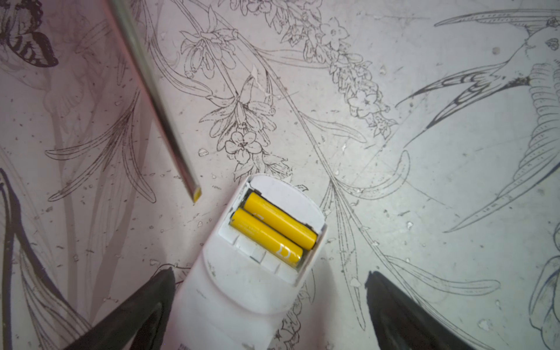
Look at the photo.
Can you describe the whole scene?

A white device with an open compartment holding two yellow batteries lies on a pale surface decorated with line drawings of flowers, leaves, a bird and a butterfly. A thin metallic rod with a yellowish tip reaches in from the top left. Dark, blurry gripper fingers are visible at the bottom, on either side of the device.

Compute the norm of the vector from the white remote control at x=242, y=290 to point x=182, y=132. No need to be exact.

About 4 inches

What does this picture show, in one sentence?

A white handheld device, probably a remote control, lies with its battery compartment open and two yellow batteries inside, on a surface printed with plants and birds.

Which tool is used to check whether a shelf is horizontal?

A spirit level

